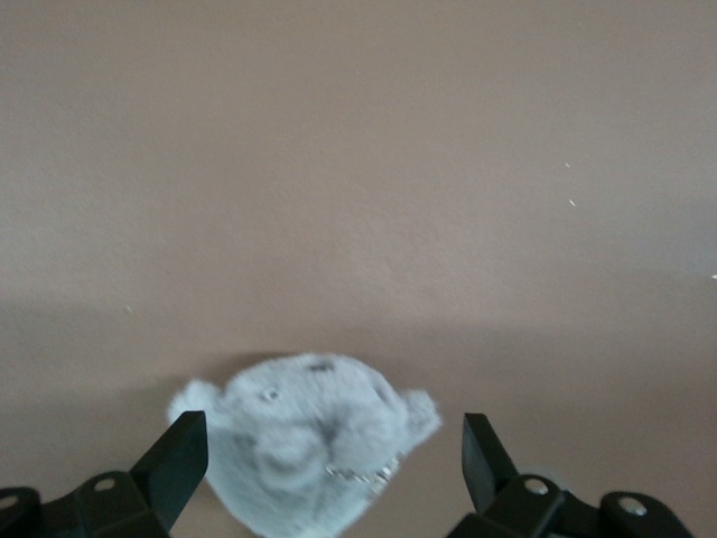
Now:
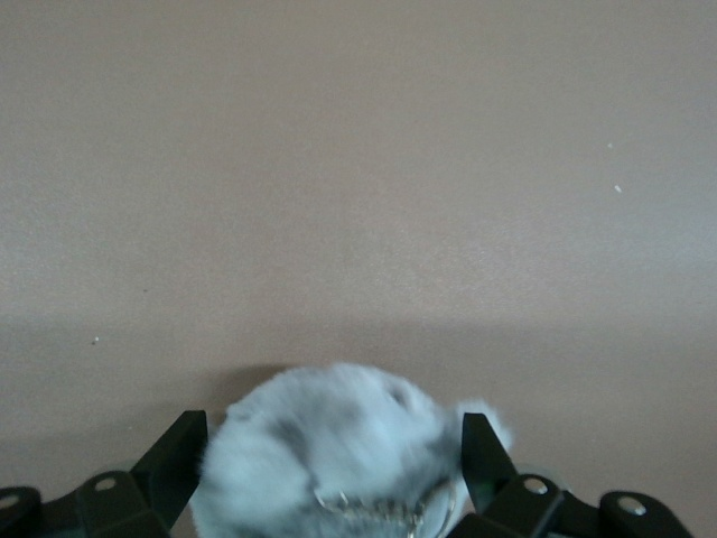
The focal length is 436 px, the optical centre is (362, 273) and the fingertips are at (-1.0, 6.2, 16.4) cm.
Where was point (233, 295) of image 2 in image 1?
[234, 280]
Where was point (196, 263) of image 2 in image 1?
[200, 254]
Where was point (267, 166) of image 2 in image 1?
[265, 171]
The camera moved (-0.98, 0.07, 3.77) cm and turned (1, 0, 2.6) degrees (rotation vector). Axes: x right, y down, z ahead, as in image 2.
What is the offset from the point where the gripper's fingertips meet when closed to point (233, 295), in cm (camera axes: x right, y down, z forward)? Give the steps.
Same point in image 1: (234, 280)
Lens distortion: small
With the camera's turn undone = (234, 280) rotated by (-1, 0, -2.6) degrees = (235, 293)
Disparity in x = 235 - 233 = 2 px, too small to triangulate
Depth by eye: about 17.9 cm
Right of the camera = (x - centre x) * depth / focal length = (233 - 362) * 17.9 / 436 = -5.3 cm
Down from the camera = (y - centre y) * depth / focal length = (295 - 273) * 17.9 / 436 = 0.9 cm
From the fingertips = (right, down, depth) - fingertips = (-5.3, 0.9, 17.9) - (-1.0, 6.2, 16.4) = (-4.3, -5.3, 1.5) cm
Is that point where the fingertips would close? no
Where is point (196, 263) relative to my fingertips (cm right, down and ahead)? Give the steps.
Same point in image 1: (200, 254)
Lens distortion: small
With the camera's turn undone = (200, 254) rotated by (-1, 0, -2.6) degrees = (200, 269)
Disparity in y = 269 - 263 = 6 px, too small to triangulate
Depth by eye: about 17.6 cm
Right of the camera = (x - centre x) * depth / focal length = (196 - 362) * 17.6 / 436 = -6.7 cm
Down from the camera = (y - centre y) * depth / focal length = (263 - 273) * 17.6 / 436 = -0.4 cm
From the fingertips = (right, down, depth) - fingertips = (-6.7, -0.4, 17.6) - (-1.0, 6.2, 16.4) = (-5.7, -6.6, 1.2) cm
Is that point where the fingertips would close? no
